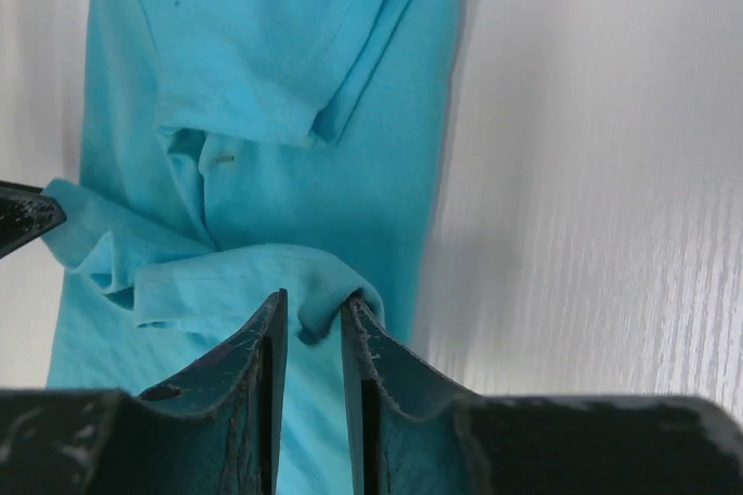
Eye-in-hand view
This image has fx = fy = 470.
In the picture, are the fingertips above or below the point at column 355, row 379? Above.
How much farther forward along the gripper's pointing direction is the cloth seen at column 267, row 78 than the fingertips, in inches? 3.3
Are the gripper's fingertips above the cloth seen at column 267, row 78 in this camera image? No.
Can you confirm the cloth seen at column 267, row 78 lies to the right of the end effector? No.
